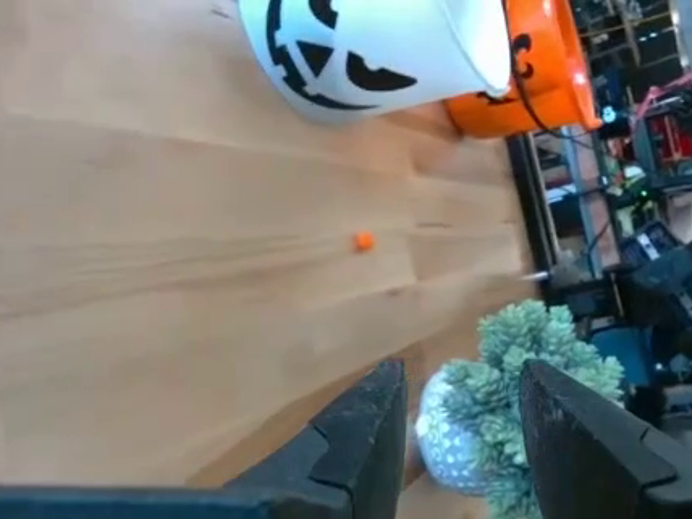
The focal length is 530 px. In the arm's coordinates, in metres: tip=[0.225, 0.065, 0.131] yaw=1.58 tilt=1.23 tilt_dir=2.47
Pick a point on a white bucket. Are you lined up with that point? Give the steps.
White bucket: pixel (361, 57)
Going straight down, the gripper lands at: (70, 450)
Gap right in the picture ~ 0.053 m
Gap up in the picture ~ 0.209 m
Picture right, in the arm's axes = (cos(yaw), sin(yaw)) = (cos(1.58), sin(1.58)) = (-0.009, 1.000)
Picture up, in the arm's axes = (-sin(yaw), cos(yaw)) = (-1.000, -0.009)
Move = gap right * picture right + gap up * picture up = 0.053 * (-0.009, 1.000) + 0.209 * (-1.000, -0.009) = (-0.209, 0.051) m
Target = tip + move = (0.225, 0.065) + (-0.209, 0.051) = (0.016, 0.116) m
Length of the move = sqrt((-0.209)**2 + 0.051**2) = 0.215 m
Lined up (within 0.02 m)? 0.215 >= 0.02, so no
